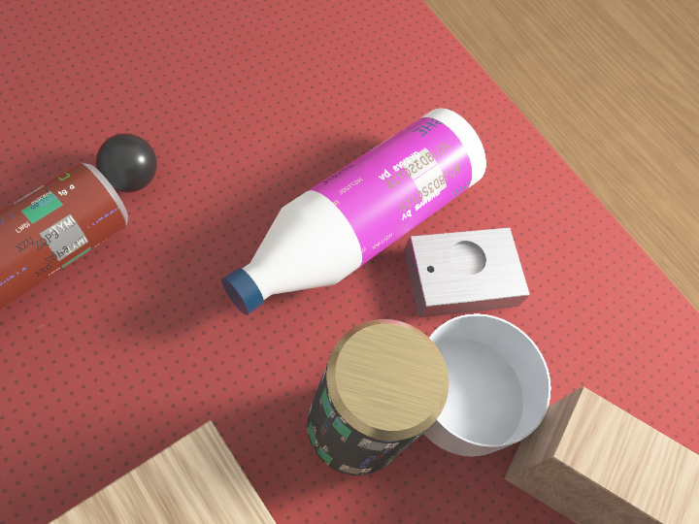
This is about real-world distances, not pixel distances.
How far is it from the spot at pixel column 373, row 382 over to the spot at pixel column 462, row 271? 18 centimeters
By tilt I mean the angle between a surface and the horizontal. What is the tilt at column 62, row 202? 8 deg
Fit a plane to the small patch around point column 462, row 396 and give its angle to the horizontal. 0 deg
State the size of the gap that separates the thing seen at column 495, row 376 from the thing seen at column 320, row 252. 7 centimeters
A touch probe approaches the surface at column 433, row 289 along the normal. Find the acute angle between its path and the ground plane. 90 deg
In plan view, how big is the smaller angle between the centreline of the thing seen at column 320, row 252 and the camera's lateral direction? 41 deg
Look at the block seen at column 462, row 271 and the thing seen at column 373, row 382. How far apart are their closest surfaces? 6 centimeters
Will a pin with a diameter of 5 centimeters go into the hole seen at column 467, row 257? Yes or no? no
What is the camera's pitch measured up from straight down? 27 deg
